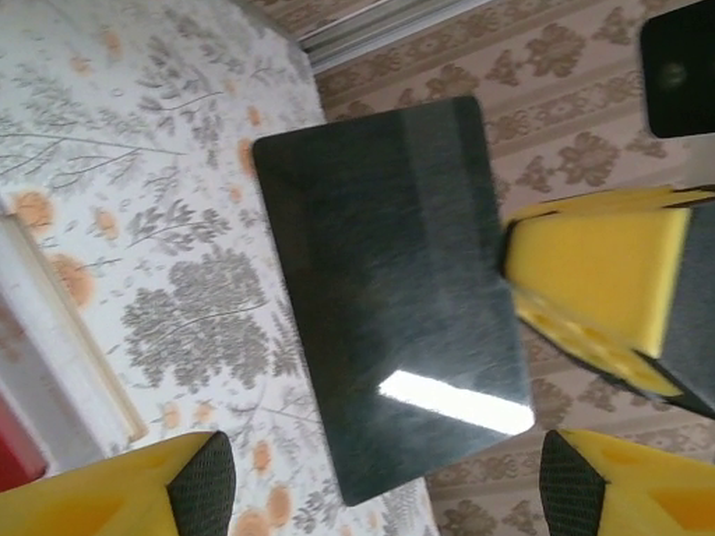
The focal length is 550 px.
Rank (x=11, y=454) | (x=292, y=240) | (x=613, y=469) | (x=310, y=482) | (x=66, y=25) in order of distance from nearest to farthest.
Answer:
(x=613, y=469) < (x=292, y=240) < (x=11, y=454) < (x=66, y=25) < (x=310, y=482)

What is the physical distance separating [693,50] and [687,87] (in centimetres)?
1.1

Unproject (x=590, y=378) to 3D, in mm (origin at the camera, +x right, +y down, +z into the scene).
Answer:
(282, 135, 651)

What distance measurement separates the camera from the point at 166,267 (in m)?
0.35

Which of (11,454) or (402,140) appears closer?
(402,140)

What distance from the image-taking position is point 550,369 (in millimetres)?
669

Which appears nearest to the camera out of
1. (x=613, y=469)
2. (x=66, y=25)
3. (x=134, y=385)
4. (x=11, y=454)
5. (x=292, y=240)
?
(x=613, y=469)

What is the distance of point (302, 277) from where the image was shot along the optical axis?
11.5cm

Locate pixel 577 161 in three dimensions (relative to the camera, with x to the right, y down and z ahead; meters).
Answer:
(0.268, -0.130, 0.649)

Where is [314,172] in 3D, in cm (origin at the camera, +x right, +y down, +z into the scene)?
(-0.9, -2.0, 11.2)

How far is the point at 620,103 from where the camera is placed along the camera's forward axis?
24.73 inches

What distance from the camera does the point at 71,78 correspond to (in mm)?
319

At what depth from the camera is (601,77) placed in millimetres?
635

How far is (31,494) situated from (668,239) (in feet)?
0.41

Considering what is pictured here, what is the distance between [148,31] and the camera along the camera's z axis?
15.76 inches

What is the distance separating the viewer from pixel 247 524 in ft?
1.18

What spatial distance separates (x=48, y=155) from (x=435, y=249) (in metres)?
0.25

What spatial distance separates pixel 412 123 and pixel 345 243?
0.100 ft

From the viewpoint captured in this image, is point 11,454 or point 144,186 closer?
point 11,454

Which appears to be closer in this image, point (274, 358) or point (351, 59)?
point (274, 358)

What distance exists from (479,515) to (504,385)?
67.0cm

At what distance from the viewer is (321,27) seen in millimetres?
715
